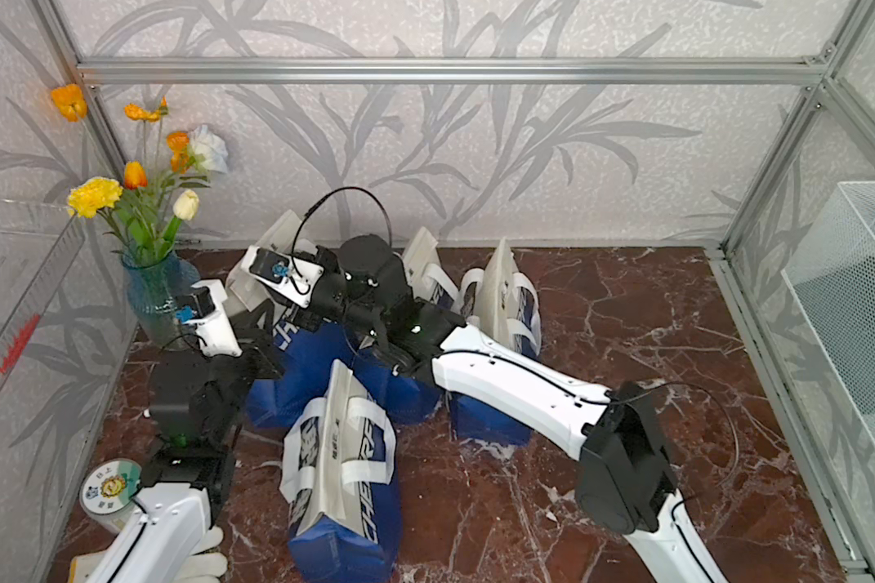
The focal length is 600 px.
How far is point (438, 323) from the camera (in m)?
0.665
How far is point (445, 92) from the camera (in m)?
1.017
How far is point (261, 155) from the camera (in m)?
1.106
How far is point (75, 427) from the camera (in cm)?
100.1
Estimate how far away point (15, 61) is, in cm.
84.8
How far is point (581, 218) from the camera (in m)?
1.232
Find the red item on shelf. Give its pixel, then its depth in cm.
(27, 331), 70.1 cm
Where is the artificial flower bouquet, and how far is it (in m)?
(143, 213), 0.950 m
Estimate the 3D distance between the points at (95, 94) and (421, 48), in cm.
53.7
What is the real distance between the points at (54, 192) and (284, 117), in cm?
38.3
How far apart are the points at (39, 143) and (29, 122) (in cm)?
3.3
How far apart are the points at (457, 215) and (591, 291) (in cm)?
30.6
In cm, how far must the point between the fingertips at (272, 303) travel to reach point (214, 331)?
11.6
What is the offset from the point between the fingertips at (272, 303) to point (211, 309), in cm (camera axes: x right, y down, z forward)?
-4.3, 0.6, -11.0
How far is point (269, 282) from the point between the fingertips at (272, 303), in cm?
13.1
